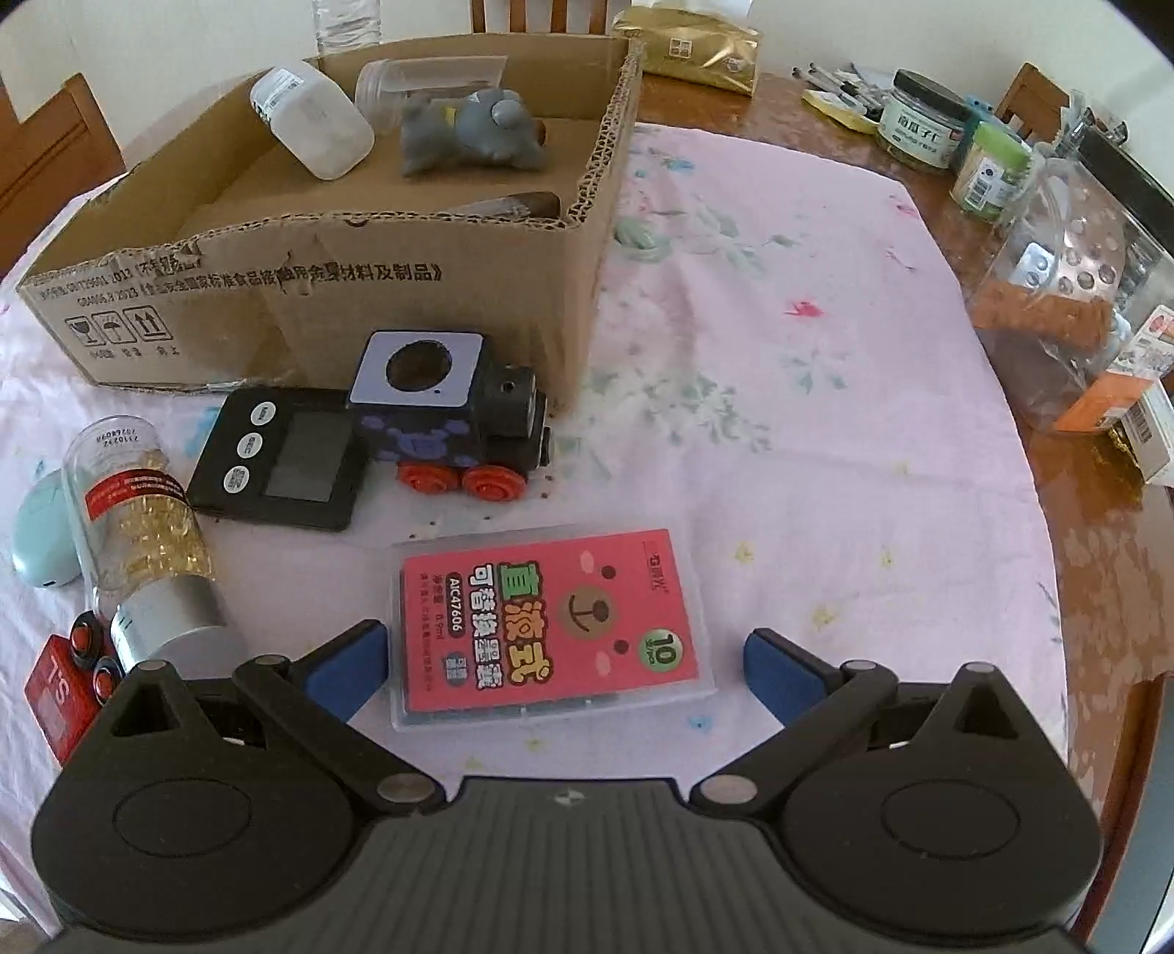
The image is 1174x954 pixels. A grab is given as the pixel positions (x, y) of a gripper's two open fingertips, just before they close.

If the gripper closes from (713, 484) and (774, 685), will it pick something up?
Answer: No

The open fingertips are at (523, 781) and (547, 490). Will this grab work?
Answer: No

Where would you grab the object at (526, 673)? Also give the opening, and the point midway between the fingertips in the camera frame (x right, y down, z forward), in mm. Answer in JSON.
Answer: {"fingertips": [[384, 625], [700, 616]], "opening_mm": 90, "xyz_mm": [-7, 33, 149]}

